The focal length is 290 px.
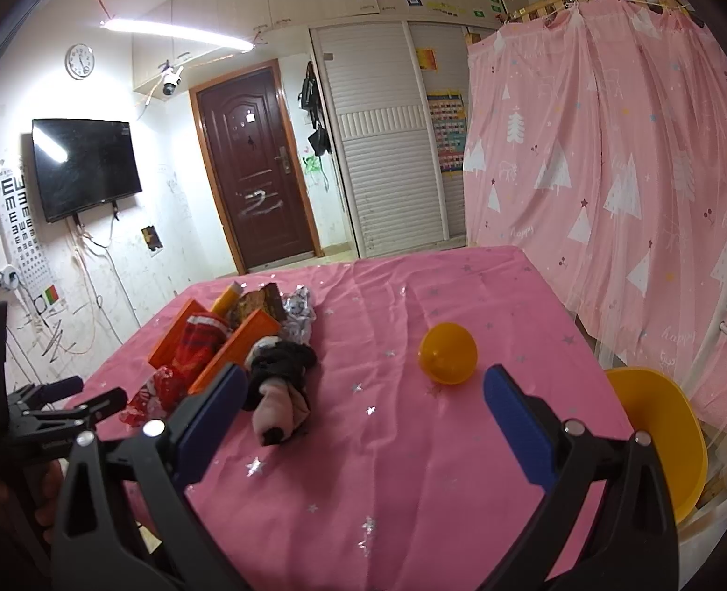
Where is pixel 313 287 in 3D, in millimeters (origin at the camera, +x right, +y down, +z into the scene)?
(-66, -10, 376)

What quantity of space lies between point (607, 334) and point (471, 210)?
1135mm

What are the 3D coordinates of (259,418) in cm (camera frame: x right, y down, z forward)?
(-5.8, 6.8, 14.3)

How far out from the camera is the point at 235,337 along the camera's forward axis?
0.693 feet

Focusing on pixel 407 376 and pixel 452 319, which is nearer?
pixel 407 376

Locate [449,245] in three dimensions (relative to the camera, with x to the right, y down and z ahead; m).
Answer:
(0.727, -0.415, 2.326)

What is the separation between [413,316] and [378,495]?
17.5 centimetres

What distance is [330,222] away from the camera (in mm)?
2705

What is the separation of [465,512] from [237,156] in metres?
2.929

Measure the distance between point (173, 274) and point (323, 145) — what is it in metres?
1.549

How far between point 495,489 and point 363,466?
7.5 cm

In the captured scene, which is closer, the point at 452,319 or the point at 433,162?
the point at 452,319

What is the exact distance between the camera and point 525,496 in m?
0.102

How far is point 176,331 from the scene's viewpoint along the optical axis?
259mm

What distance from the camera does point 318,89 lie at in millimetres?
1665

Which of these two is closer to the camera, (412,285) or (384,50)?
(412,285)

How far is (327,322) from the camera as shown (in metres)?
0.293

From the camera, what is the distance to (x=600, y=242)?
0.785 meters

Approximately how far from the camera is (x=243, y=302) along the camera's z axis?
0.868ft

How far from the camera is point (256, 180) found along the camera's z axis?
8.105 ft

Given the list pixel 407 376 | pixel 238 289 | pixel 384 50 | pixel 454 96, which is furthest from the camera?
pixel 454 96

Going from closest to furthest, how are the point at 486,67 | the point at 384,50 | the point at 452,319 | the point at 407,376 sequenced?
1. the point at 407,376
2. the point at 452,319
3. the point at 486,67
4. the point at 384,50

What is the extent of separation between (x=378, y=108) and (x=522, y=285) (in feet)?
6.689
